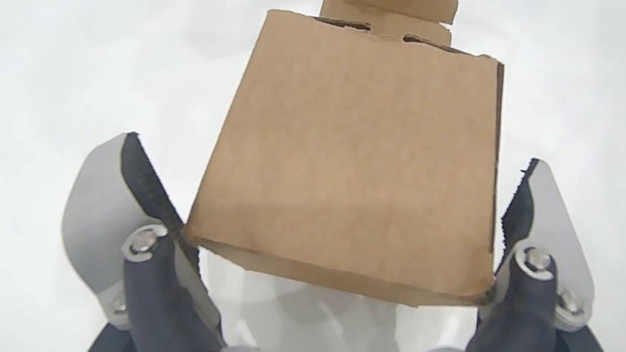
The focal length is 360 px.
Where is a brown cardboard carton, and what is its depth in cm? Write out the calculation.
Position in the image: (354, 165)
Opposite edges: (233, 102), (496, 161)
Size in pixels = sqrt((496 - 233)^2 + (161 - 102)^2) = 270 px
Actual size: about 7.7 cm
Depth = focal length * actual size / size in pixels = 360 * 7.7 / 270 = 10.3 cm
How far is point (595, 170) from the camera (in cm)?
19.5
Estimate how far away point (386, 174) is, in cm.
9.5
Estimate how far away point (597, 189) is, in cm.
19.0
